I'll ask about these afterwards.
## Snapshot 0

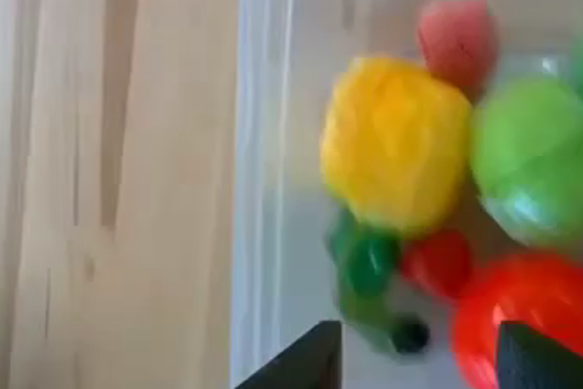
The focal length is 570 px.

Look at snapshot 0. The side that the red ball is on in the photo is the right.
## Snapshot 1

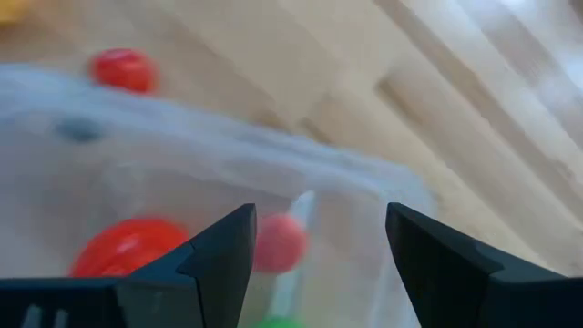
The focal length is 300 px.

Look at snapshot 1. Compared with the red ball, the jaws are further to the right in the image.
